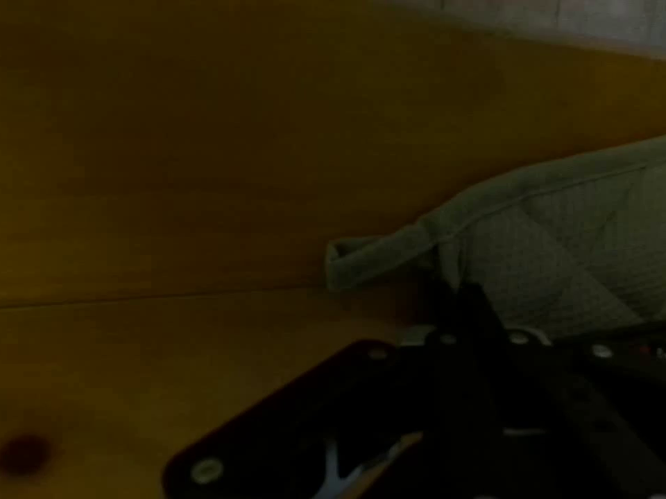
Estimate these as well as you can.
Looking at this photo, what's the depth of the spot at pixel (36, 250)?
The spot at pixel (36, 250) appears at a camera distance of 13.5 cm.
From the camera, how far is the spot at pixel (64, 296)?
The camera sees the spot at pixel (64, 296) at a depth of 14.0 cm.
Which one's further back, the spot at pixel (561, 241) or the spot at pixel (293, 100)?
Of the pair the spot at pixel (561, 241) and the spot at pixel (293, 100), the one farther out is the spot at pixel (561, 241).
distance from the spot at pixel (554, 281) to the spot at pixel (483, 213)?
The Euclidean distance from the spot at pixel (554, 281) to the spot at pixel (483, 213) measures 3.8 cm.
